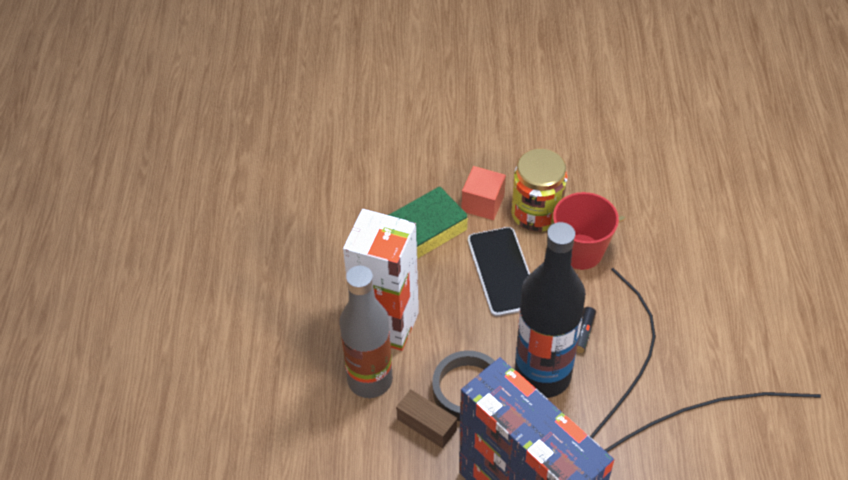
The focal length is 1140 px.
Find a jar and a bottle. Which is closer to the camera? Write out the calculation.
Jar: pixel (538, 188), depth ≈ 156.7 cm
Bottle: pixel (365, 337), depth ≈ 137.2 cm
Comparison: 137.2 < 156.7
Answer: bottle
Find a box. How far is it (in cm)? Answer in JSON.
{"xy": [388, 267], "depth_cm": 138.2}
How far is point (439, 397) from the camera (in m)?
1.457
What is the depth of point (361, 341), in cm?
137.6
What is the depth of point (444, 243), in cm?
163.6
